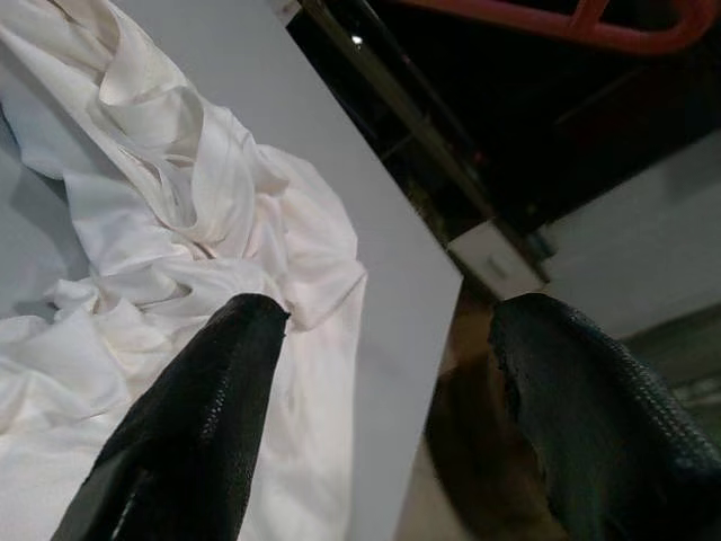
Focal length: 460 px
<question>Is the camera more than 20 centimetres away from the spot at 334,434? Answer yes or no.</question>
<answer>yes</answer>
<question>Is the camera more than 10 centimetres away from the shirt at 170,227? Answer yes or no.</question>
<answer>yes</answer>
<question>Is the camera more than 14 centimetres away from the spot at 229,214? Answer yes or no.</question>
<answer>yes</answer>
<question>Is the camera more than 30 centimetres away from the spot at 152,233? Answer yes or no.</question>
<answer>no</answer>
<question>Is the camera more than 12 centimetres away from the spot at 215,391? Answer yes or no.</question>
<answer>no</answer>
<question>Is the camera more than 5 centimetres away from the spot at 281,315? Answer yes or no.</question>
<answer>yes</answer>
